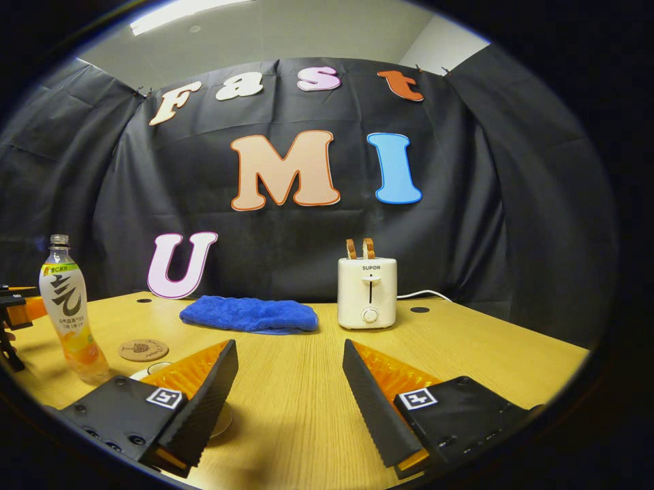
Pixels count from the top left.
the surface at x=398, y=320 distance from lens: 499 millimeters
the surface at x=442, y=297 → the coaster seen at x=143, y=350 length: 852 millimeters
